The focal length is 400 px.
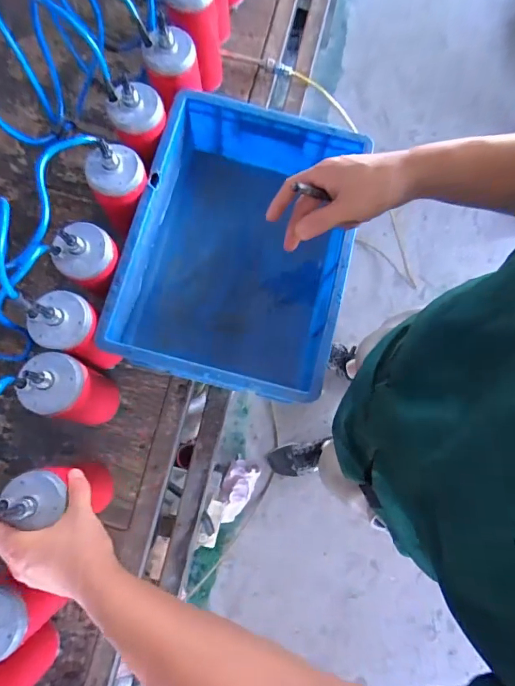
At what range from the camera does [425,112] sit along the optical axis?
163.1cm

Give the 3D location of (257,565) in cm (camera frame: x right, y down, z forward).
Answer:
(0.1, 72.7, 131.5)

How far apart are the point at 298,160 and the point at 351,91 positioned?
1.221 m

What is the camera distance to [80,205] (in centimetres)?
70.7

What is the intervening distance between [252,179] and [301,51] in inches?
12.03

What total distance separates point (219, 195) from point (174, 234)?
10.7 cm

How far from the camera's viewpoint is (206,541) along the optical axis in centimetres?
72.6

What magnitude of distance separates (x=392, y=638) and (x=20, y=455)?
126.4 cm

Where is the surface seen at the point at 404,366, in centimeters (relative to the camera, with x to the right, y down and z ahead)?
(15.8, 2.6, 43.3)

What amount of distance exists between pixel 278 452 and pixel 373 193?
40.72 inches

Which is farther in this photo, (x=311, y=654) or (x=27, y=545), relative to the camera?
(x=311, y=654)

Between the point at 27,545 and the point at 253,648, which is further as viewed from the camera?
the point at 27,545

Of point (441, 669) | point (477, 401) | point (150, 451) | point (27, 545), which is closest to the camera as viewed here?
point (477, 401)

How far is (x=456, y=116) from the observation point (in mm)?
1635

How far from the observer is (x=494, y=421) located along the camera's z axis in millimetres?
251

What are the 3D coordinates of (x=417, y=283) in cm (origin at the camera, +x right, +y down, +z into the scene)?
(60.1, -22.4, 151.5)

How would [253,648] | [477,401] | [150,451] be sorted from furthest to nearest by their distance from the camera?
[150,451] > [253,648] > [477,401]

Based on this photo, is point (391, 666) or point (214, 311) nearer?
point (214, 311)

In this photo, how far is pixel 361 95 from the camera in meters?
1.610

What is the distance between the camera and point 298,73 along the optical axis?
74.6 cm

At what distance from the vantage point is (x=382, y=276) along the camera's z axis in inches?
58.90

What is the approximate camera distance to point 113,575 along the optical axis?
396mm

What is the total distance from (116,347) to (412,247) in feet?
4.215
